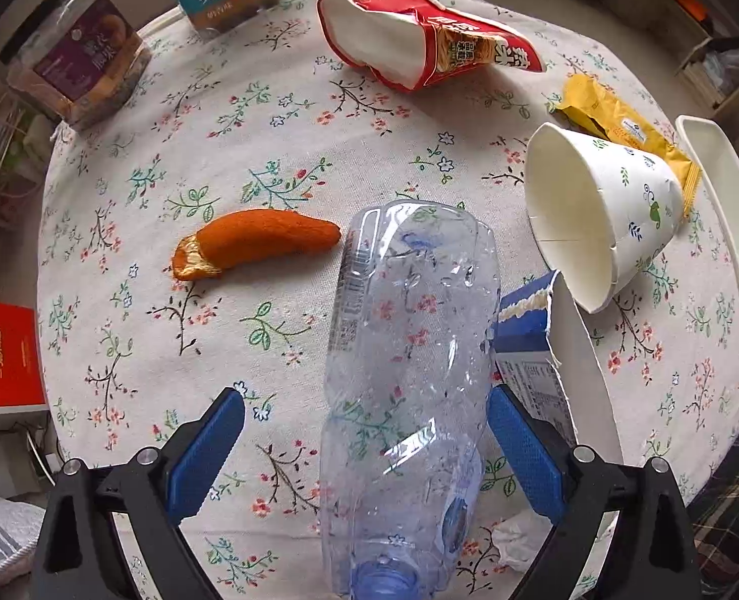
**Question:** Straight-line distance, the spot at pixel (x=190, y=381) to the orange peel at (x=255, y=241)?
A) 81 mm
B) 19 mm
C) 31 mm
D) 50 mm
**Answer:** A

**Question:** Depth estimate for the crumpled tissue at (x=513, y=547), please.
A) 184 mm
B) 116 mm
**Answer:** B

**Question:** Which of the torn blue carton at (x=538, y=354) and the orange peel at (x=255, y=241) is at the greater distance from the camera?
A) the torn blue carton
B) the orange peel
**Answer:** B

